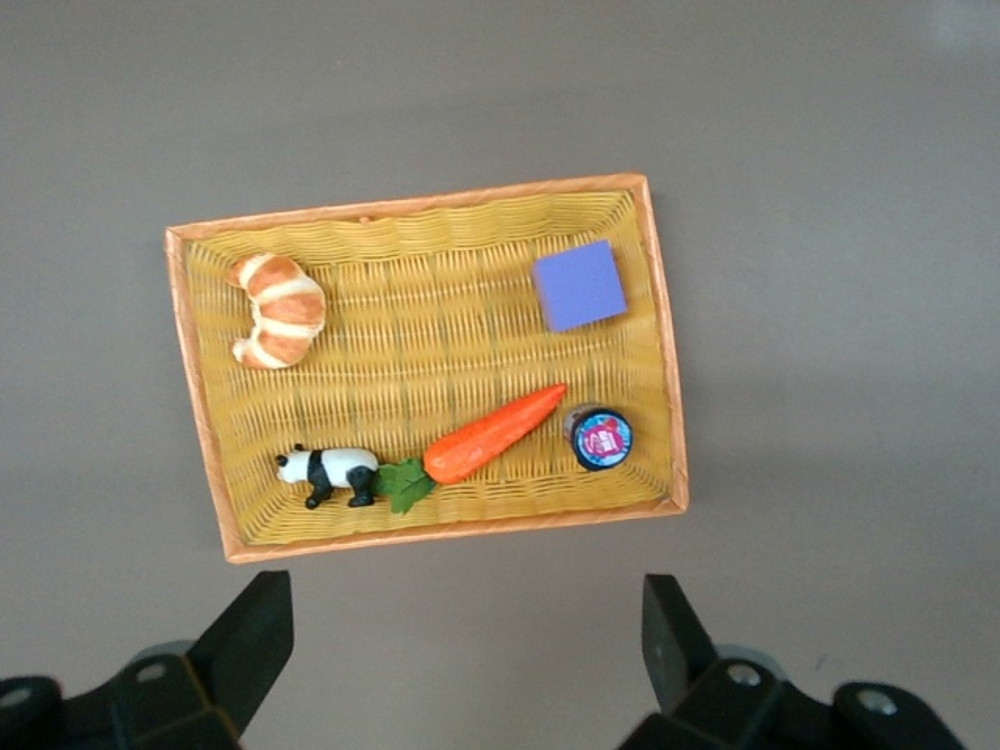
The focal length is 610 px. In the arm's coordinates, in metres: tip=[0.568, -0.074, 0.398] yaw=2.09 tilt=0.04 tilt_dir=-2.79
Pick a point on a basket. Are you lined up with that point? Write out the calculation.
Basket: pixel (435, 336)
Spot straight below the gripper: (491, 433)
Error right in the image ≈ -0.049 m
Error up in the image ≈ 0.086 m
Image right, in the arm's axes = (cos(yaw), sin(yaw)) = (cos(2.09), sin(2.09)) = (-0.496, 0.868)
Image up, in the arm's axes = (-sin(yaw), cos(yaw)) = (-0.868, -0.496)
Move = error right × image right + error up × image up = -0.049 × (-0.496, 0.868) + 0.086 × (-0.868, -0.496) = (-0.050, -0.085) m
Target = tip + move = (0.568, -0.074) + (-0.050, -0.085) = (0.518, -0.159) m
Length of the move = √((-0.050)² + (-0.085)²) = 0.099 m
Lined up (within 0.02 m)? 0.099 ≥ 0.02, so no
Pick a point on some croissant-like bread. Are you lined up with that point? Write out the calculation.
Croissant-like bread: pixel (289, 303)
Spot straight below the gripper: (491, 433)
Error right in the image ≈ -0.164 m
Error up in the image ≈ 0.114 m
Image right, in the arm's axes = (cos(yaw), sin(yaw)) = (cos(2.09), sin(2.09)) = (-0.496, 0.868)
Image up, in the arm's axes = (-sin(yaw), cos(yaw)) = (-0.868, -0.496)
Move = error right × image right + error up × image up = -0.164 × (-0.496, 0.868) + 0.114 × (-0.868, -0.496) = (-0.018, -0.199) m
Target = tip + move = (0.568, -0.074) + (-0.018, -0.199) = (0.550, -0.273) m
Length of the move = √((-0.018)² + (-0.199)²) = 0.200 m
Lined up (within 0.02 m)? 0.200 ≥ 0.02, so no
